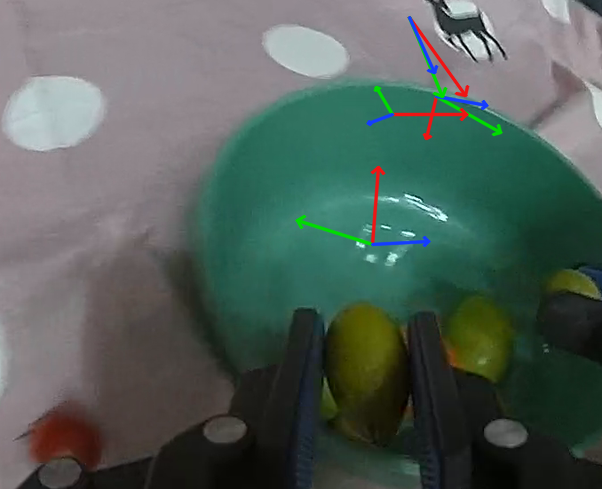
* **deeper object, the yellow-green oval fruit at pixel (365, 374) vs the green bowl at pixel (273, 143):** green bowl
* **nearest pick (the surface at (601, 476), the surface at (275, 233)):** surface at (601, 476)
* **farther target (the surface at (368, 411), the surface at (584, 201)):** surface at (584, 201)
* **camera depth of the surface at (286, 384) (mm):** 95
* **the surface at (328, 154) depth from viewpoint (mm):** 287
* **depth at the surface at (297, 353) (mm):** 104
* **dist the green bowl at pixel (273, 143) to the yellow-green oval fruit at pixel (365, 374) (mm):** 164
